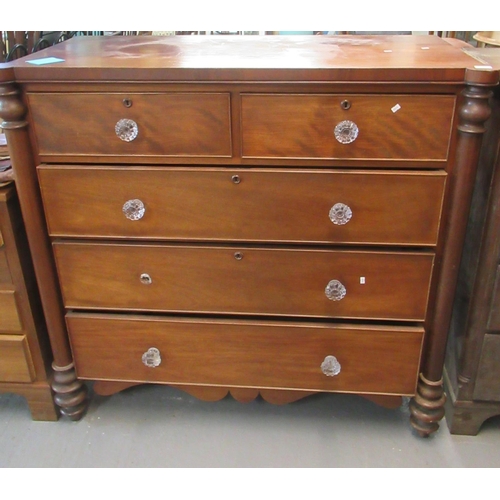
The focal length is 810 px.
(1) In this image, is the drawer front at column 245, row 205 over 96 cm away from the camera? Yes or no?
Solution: yes
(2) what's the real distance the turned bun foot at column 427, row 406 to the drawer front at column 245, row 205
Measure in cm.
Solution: 79.3
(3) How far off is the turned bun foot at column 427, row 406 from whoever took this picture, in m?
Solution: 2.323
